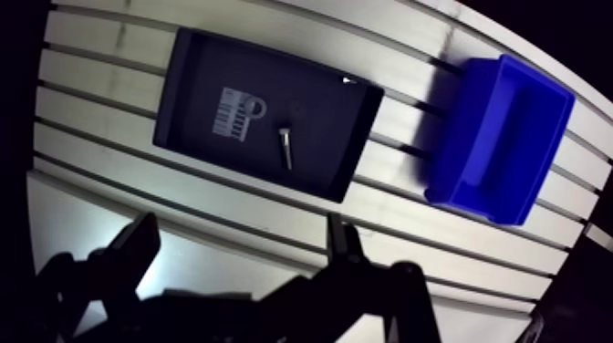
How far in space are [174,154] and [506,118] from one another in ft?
1.264

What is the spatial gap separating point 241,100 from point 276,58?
0.056m

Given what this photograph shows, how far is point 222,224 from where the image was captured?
408 mm

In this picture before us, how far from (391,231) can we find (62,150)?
43.4cm

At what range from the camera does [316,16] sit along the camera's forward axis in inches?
12.96

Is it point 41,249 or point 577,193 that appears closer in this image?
point 577,193

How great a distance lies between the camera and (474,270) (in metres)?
0.424

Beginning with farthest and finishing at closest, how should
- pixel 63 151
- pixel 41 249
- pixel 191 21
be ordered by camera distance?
1. pixel 41 249
2. pixel 63 151
3. pixel 191 21

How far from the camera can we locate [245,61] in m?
0.335

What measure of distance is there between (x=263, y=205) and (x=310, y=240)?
2.75 inches

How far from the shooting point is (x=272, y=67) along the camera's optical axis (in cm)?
33.7

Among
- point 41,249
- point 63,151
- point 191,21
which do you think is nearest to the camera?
point 191,21

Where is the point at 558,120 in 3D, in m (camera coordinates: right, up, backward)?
(0.261, 0.062, -0.283)

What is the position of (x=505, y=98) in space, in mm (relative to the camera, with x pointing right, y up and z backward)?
(232, 94, -343)

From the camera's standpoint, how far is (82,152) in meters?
0.378

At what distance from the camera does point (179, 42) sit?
306 mm

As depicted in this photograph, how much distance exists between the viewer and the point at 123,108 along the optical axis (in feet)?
1.191

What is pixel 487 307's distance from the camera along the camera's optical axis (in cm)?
44.6

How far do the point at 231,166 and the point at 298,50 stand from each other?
0.136 meters

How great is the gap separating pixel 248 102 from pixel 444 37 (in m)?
0.217

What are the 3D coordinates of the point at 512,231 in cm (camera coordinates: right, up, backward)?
(28.3, -6.8, -40.8)

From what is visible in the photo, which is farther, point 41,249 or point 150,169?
point 41,249

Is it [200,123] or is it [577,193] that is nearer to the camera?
[200,123]
